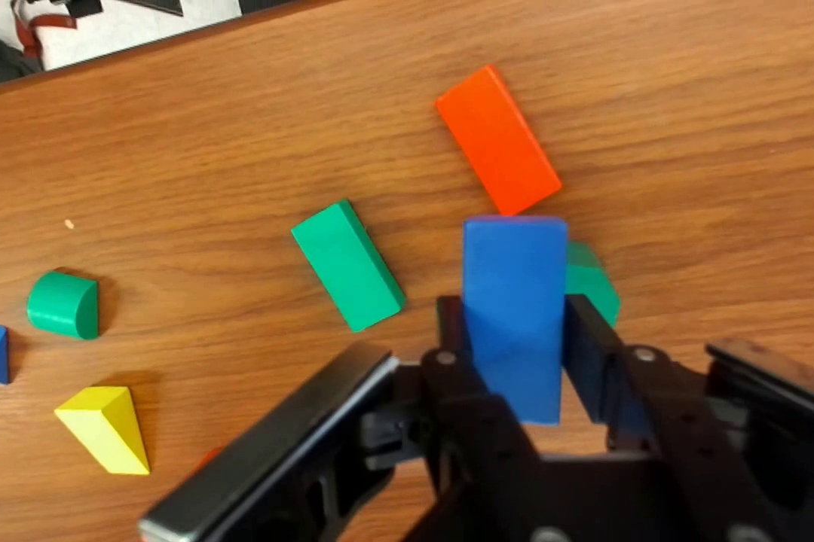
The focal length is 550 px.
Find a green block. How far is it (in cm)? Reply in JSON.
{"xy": [330, 235], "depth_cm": 26.2}
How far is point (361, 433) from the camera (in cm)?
11.2
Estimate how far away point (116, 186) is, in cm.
29.3
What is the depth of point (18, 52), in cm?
110.0
